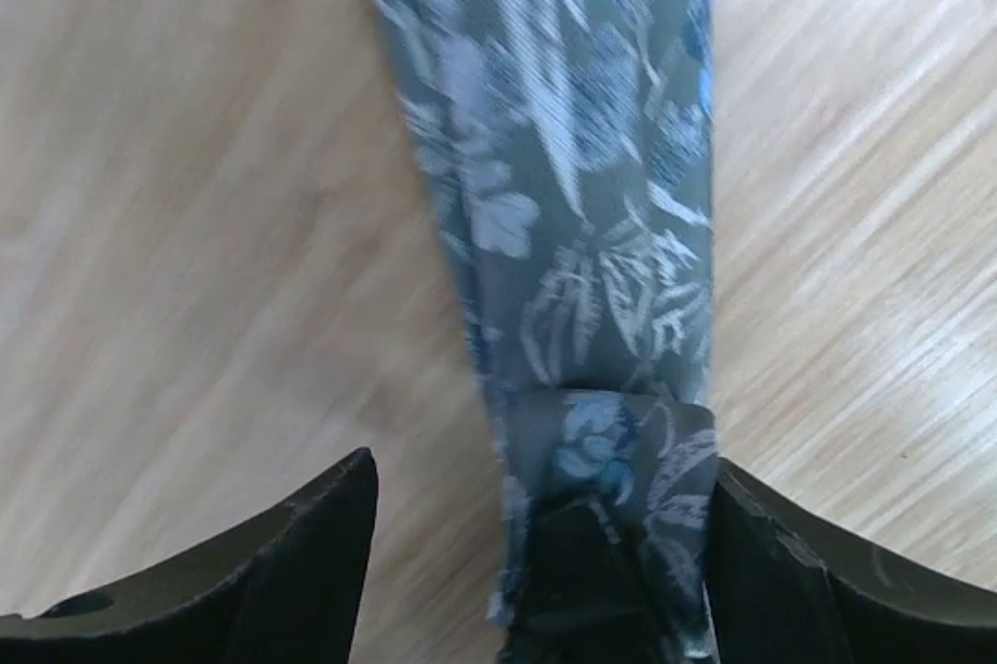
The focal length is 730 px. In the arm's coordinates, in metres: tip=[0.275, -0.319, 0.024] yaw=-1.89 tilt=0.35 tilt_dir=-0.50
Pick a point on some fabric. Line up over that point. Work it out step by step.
Fabric: at (547, 39)
Going straight down, the gripper lands at: (535, 422)
Offset right in the picture ≈ 0.001 m
Offset up in the picture ≈ 0.078 m
Picture right, in the arm's axes = (cos(yaw), sin(yaw)) = (cos(-1.89), sin(-1.89)) = (-0.314, -0.949)
Picture up, in the arm's axes = (-sin(yaw), cos(yaw)) = (0.949, -0.314)
Move = offset right * picture right + offset up * picture up = 0.001 * (-0.314, -0.949) + 0.078 * (0.949, -0.314) = (0.074, -0.025) m
Goal = tip + move = (0.275, -0.319) + (0.074, -0.025) = (0.349, -0.344) m
Length of the move = sqrt(0.074^2 + (-0.025)^2) = 0.078 m
Lined up already (within 0.02 m)? 0.078 >= 0.02, so no
